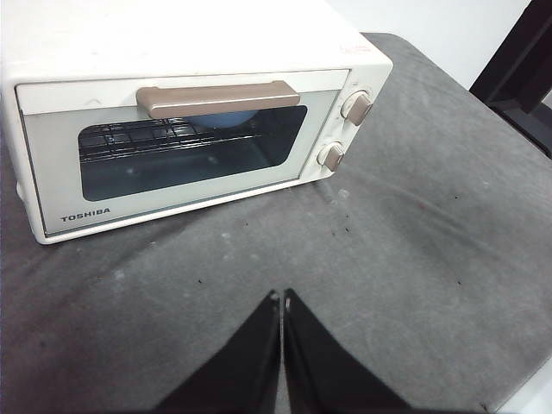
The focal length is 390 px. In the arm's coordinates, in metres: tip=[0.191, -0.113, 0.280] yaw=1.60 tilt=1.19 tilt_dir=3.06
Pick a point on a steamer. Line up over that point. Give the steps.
Steamer: pixel (172, 34)
Where the gripper would land: below the image
Offset right in the image: about -0.082 m
Offset up in the image: about 0.262 m
Image right, in the arm's axes = (cos(yaw), sin(yaw)) = (cos(1.60), sin(1.60)) = (-0.029, 1.000)
Image up, in the arm's axes = (-sin(yaw), cos(yaw)) = (-1.000, -0.029)
Move = offset right * image right + offset up * image up = -0.082 * (-0.029, 1.000) + 0.262 * (-1.000, -0.029) = (-0.260, -0.090) m
Goal = tip + move = (0.191, -0.113) + (-0.260, -0.090) = (-0.069, -0.203) m
Length of the move = sqrt((-0.260)^2 + (-0.090)^2) = 0.275 m
Already lined up (within 0.02 m)? 0.275 >= 0.02, so no
